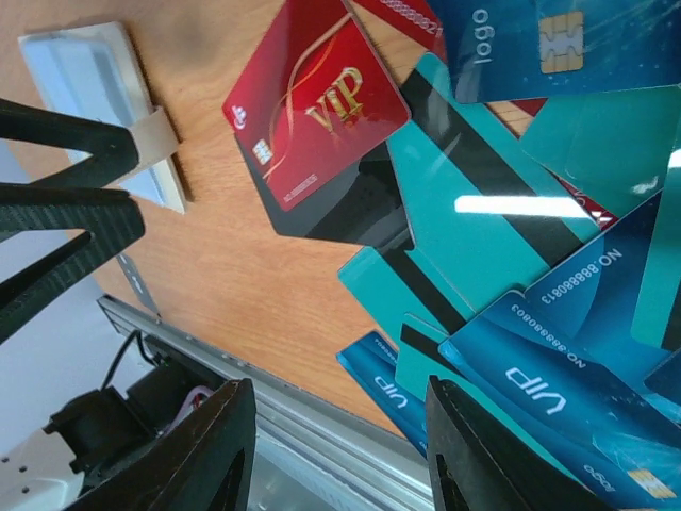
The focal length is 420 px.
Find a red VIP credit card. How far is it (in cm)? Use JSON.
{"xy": [313, 101], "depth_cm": 14.5}
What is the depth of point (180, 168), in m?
0.244
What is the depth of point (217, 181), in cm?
22.2
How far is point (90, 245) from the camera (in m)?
0.128
